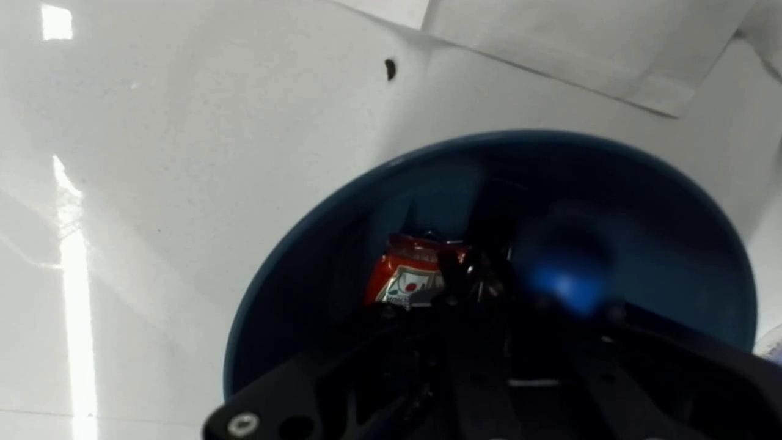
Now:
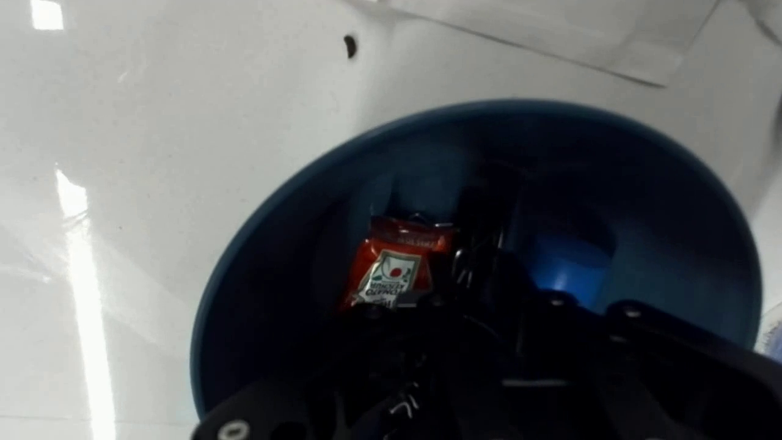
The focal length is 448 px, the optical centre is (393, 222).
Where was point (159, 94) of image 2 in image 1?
[208, 106]
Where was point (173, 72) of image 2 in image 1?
[223, 86]
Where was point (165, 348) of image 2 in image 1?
[190, 349]
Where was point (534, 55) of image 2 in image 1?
[558, 84]
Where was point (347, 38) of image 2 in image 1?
[388, 61]
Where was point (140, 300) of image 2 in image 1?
[170, 302]
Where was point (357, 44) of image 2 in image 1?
[397, 68]
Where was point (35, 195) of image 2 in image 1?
[80, 196]
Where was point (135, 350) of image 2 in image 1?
[160, 350]
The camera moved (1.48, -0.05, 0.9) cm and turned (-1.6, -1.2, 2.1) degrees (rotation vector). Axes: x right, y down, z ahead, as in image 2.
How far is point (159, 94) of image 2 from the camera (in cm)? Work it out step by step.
Same point in image 1: (208, 106)
Lens distortion: small
Corrected for the turn = (208, 106) rotated by (1.6, 1.2, -2.1) degrees = (213, 100)
Parallax in x = 213 - 159 = 54 px
Pixels from centre = 213 - 393 = -180 px
Depth = (focal length * move right - pixels from centre * move ahead) / parallax = (448 * 1.48 - (-180) * 0.9) / 54 = (663.04 - (-162)) / 54 = 825.04 / 54 = 15.3 cm
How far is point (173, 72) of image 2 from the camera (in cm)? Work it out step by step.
Same point in image 1: (223, 86)
Lens distortion: small
Corrected for the turn = (223, 86) rotated by (1.6, 1.2, -2.1) degrees = (227, 80)
Parallax in x = 227 - 173 = 54 px
Pixels from centre = 227 - 393 = -166 px
Depth = (focal length * move right - pixels from centre * move ahead) / parallax = (448 * 1.48 - (-166) * 0.9) / 54 = (663.04 - (-149.4)) / 54 = 812.44 / 54 = 15.0 cm
